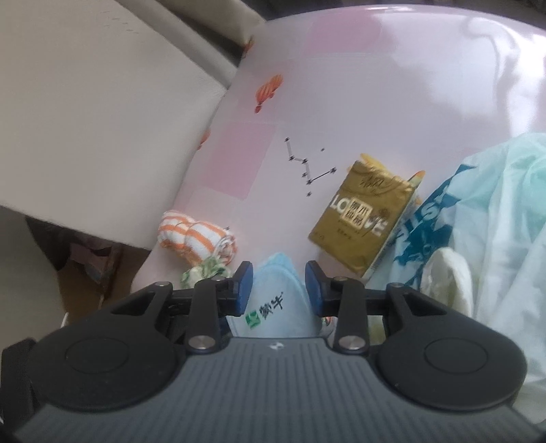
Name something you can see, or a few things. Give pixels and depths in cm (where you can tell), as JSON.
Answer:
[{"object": "knotted pale plastic bag", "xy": [478, 238], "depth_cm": 10.0}, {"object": "orange-striped rolled cloth", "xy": [198, 238], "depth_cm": 24.4}, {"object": "lid", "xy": [276, 300]}, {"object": "gold carton", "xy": [365, 218], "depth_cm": 17.1}, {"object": "green-white crumpled cloth", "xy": [204, 272]}]

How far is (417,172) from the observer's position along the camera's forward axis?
183 millimetres

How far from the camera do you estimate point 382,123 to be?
210 mm

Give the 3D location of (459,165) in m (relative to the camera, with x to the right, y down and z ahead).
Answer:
(0.145, -0.039, 0.164)

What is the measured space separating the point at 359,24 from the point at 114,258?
2.270 ft

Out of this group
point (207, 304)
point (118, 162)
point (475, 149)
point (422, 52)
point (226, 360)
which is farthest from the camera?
point (118, 162)

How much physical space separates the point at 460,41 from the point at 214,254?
351 millimetres

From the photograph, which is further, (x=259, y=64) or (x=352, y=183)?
(x=259, y=64)

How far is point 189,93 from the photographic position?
1.010 ft

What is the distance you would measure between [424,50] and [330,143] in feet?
0.51

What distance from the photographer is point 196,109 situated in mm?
325

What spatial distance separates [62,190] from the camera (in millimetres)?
223

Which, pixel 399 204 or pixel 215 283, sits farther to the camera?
pixel 399 204

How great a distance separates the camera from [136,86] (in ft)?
0.81

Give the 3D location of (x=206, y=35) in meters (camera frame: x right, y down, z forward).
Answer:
(-0.109, -0.271, 0.305)

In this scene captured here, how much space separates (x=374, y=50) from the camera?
0.23 m

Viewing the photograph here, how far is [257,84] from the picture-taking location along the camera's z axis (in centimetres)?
31.5

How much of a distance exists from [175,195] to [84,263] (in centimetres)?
51.9
